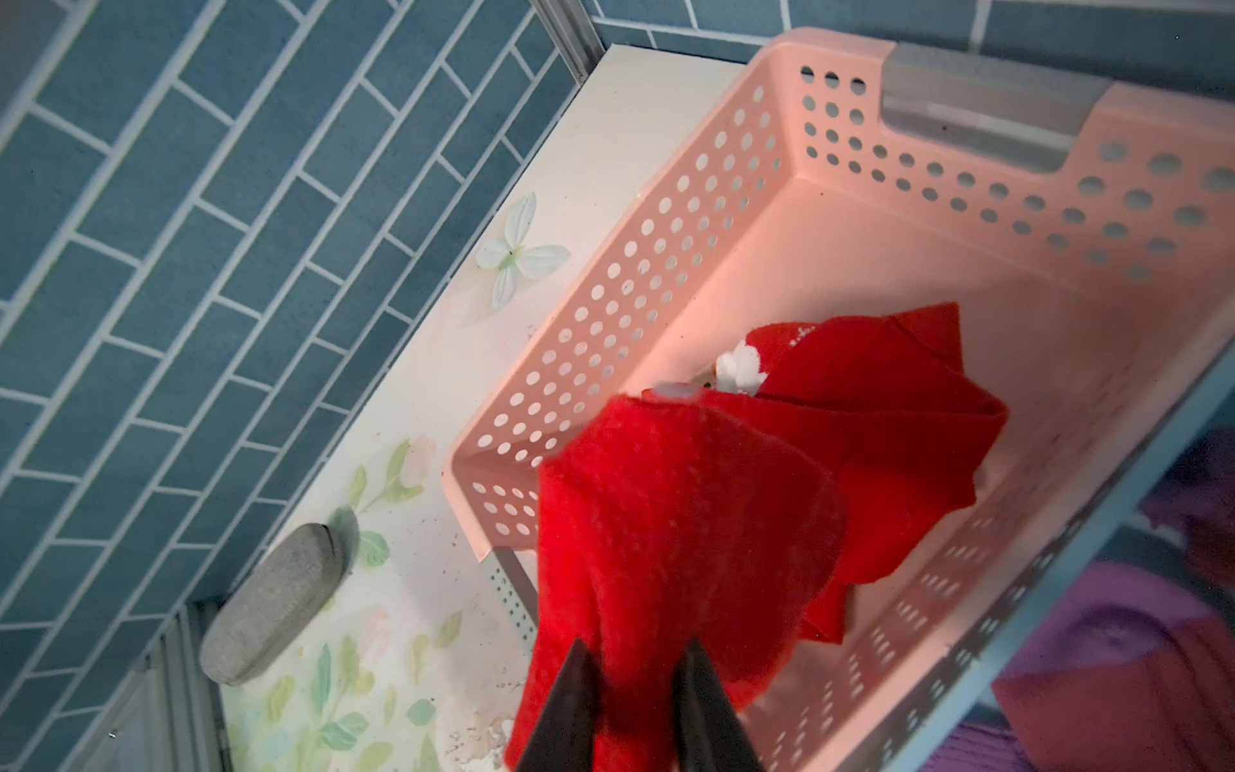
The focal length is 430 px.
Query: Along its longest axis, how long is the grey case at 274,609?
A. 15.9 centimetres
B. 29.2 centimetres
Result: A.
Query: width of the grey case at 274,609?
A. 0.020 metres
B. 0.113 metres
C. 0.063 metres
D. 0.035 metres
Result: C.
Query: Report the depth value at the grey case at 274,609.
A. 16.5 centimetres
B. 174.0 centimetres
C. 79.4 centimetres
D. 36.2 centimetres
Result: D.
